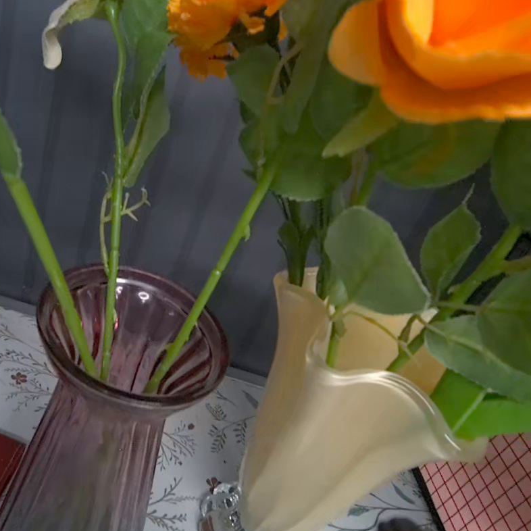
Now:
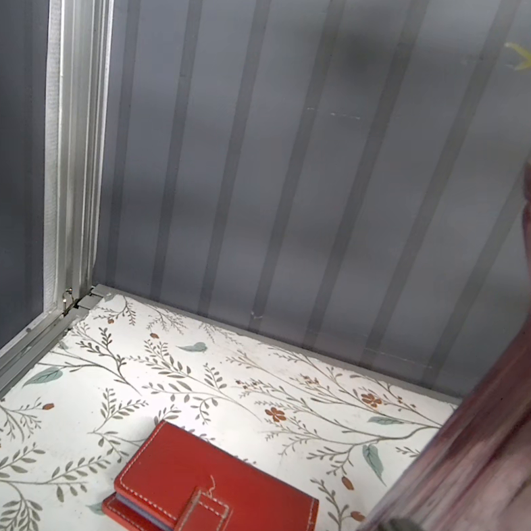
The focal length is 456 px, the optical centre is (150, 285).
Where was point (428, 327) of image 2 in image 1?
hidden
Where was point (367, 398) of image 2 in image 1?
hidden
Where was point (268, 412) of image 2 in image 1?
[13, 377]
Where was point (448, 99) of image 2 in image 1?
hidden
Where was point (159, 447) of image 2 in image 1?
out of view
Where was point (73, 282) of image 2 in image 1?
out of view
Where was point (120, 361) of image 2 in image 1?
out of view
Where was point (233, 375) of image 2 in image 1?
out of view
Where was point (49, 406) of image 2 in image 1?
out of view
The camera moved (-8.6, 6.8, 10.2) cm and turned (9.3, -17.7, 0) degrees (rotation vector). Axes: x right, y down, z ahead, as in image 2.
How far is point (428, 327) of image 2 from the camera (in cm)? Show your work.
In image 1: hidden, so can't triangulate
Estimated depth ≈ 41.4 cm
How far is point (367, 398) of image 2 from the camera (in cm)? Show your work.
In image 1: hidden, so can't triangulate
Estimated depth ≈ 37.8 cm
